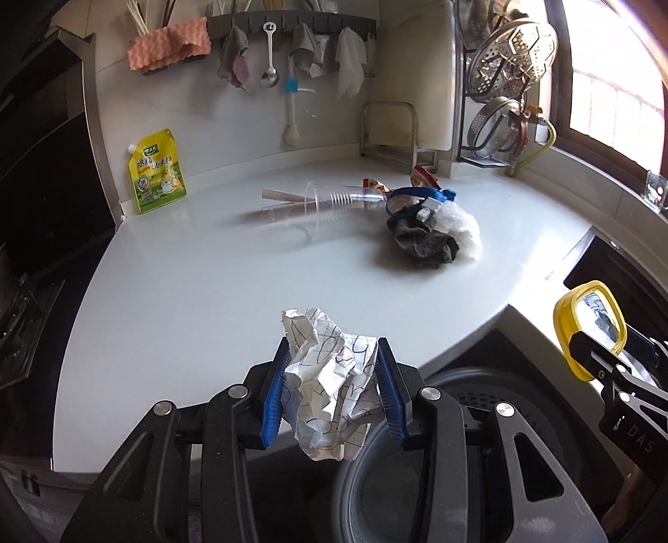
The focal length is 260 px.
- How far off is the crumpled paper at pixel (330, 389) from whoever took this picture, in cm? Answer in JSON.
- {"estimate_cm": 8.1}
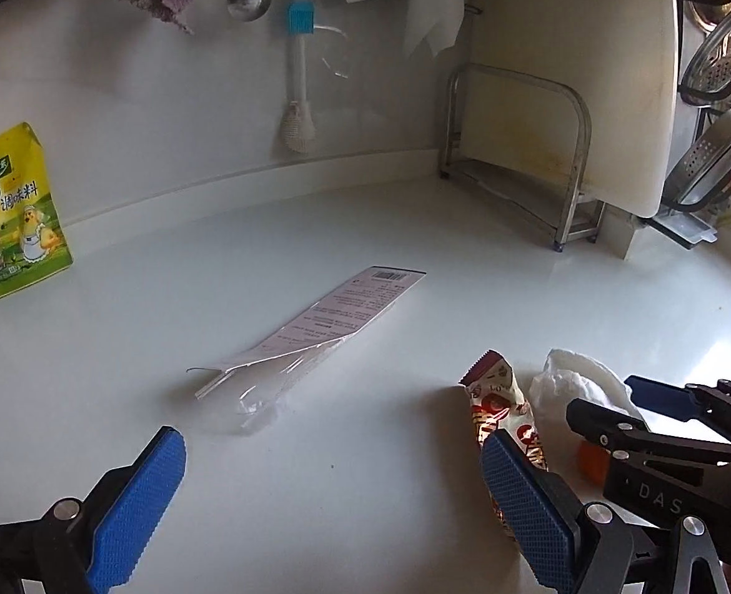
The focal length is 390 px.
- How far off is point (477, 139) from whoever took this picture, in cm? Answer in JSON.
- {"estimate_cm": 44.0}
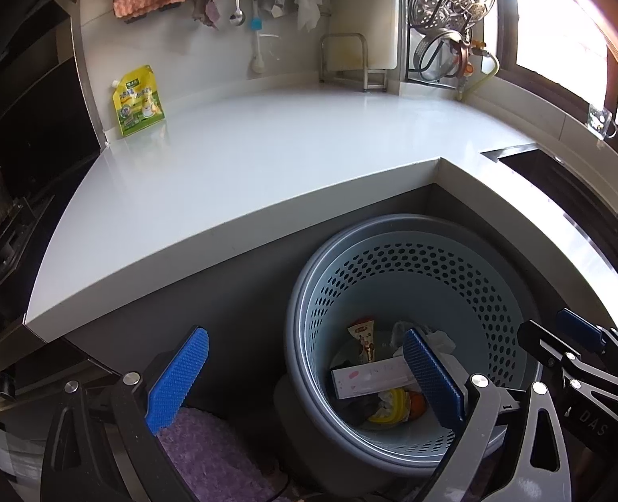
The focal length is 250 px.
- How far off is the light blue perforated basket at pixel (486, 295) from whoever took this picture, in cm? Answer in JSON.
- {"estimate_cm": 24.8}
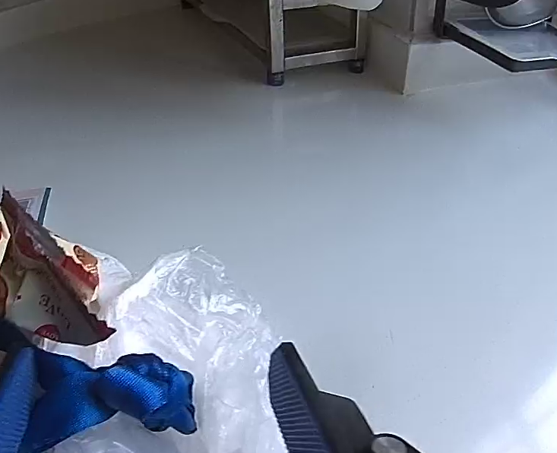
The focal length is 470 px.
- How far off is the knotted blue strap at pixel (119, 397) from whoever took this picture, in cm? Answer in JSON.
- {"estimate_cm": 9.6}
